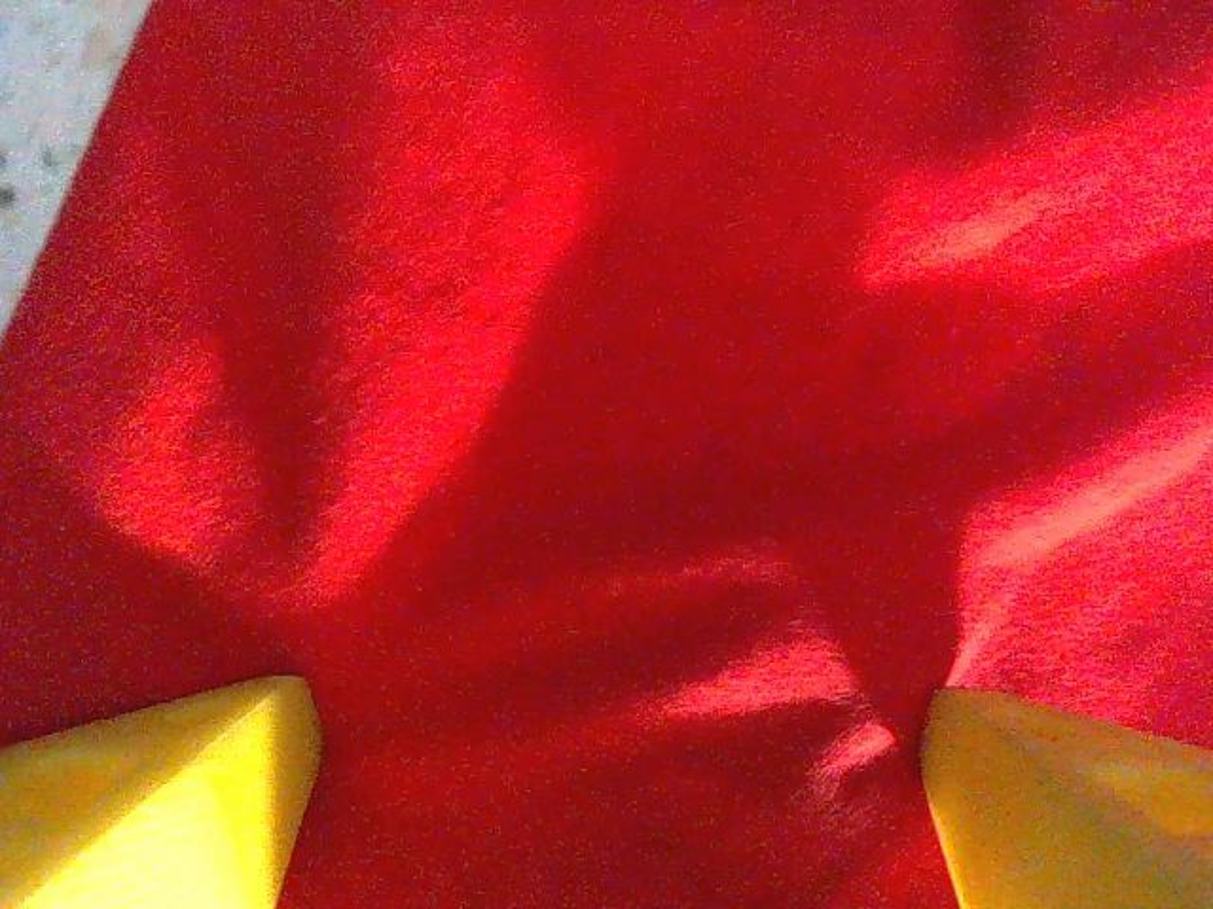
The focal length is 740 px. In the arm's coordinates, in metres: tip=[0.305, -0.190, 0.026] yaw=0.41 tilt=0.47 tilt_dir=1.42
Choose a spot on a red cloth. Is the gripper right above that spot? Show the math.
Red cloth: at (637, 392)
Where the gripper would land: (616, 724)
Gap right in the picture ≈ 0.004 m
Gap up in the picture ≈ 0.042 m
Picture right, in the arm's axes = (cos(yaw), sin(yaw)) = (cos(0.41), sin(0.41)) = (0.917, 0.399)
Picture up, in the arm's axes = (-sin(yaw), cos(yaw)) = (-0.399, 0.917)
Move = gap right × picture right + gap up × picture up = 0.004 × (0.917, 0.399) + 0.042 × (-0.399, 0.917) = (-0.013, 0.040) m
New position = tip + move = (0.305, -0.190) + (-0.013, 0.040) = (0.292, -0.150) m
Length of the move = √((-0.013)² + 0.040²) = 0.042 m
Lined up (within 0.02 m)? 0.042 ≥ 0.02, so no
